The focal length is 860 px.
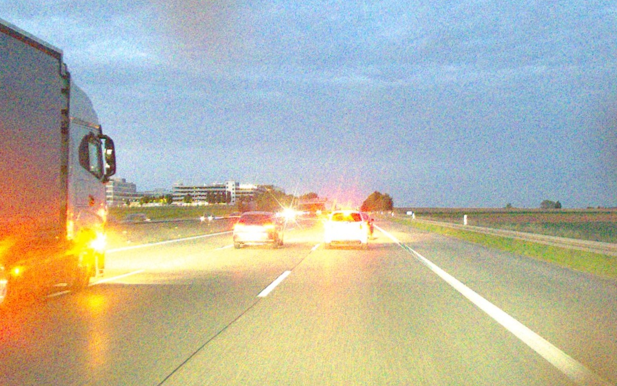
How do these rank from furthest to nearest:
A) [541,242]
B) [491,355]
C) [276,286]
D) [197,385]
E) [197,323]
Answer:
[541,242]
[276,286]
[197,323]
[491,355]
[197,385]

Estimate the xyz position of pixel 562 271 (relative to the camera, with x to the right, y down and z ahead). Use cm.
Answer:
(657, 194, 2176)

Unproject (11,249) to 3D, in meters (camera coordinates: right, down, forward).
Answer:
(-4.75, 0.87, 14.20)

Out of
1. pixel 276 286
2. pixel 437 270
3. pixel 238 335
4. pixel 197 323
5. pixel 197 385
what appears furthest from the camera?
pixel 437 270

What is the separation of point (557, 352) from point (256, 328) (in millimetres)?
3924

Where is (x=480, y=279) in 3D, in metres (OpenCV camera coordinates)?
(3.90, 1.87, 19.27)

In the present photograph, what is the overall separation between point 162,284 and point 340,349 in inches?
353

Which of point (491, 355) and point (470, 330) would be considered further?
point (470, 330)

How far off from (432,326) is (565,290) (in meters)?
6.19

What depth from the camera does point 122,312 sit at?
13006mm

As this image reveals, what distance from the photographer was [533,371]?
26.6 feet

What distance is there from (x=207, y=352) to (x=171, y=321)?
275 cm

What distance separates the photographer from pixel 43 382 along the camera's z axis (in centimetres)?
777

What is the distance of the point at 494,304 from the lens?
46.1ft

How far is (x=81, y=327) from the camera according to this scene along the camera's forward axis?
11.5m

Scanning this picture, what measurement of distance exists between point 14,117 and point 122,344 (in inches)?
180

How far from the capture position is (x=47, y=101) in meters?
14.5

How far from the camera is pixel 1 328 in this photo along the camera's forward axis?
11.2m

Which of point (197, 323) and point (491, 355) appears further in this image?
point (197, 323)

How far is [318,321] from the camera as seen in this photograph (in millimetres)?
11901

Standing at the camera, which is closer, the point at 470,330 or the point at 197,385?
the point at 197,385

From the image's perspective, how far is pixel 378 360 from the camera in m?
8.69

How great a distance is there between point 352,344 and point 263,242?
22503mm
